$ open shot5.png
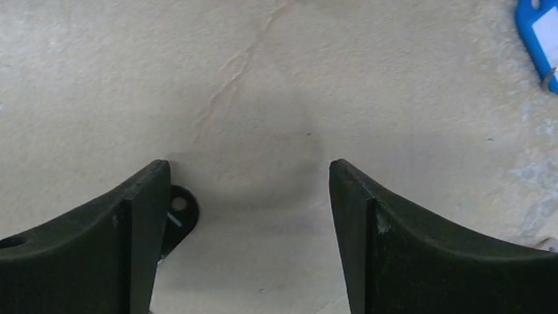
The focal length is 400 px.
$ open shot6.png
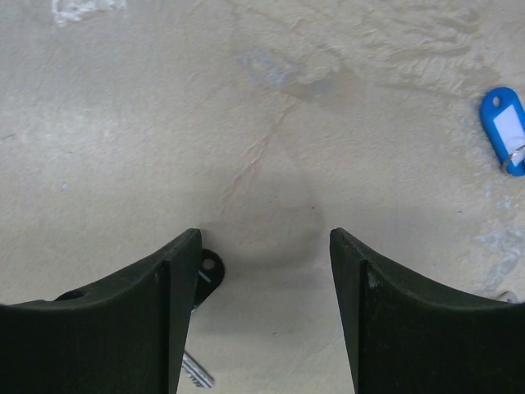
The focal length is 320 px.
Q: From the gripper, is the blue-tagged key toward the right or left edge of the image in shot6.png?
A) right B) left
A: A
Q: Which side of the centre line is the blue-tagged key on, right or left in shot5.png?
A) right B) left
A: A
